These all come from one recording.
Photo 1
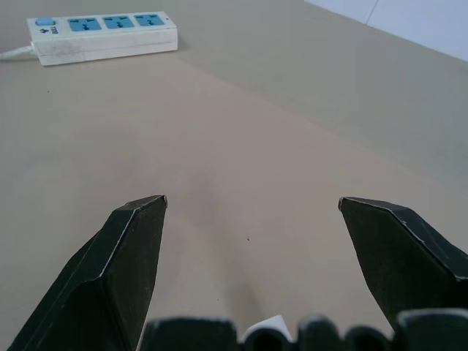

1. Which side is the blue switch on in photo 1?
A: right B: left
B
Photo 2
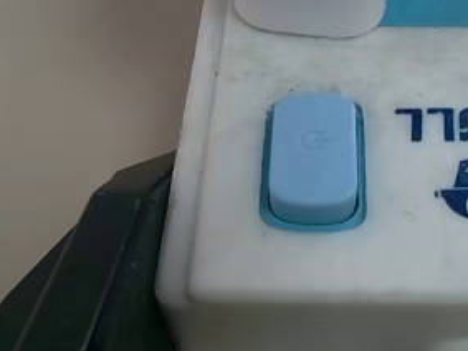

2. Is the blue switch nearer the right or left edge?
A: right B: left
A
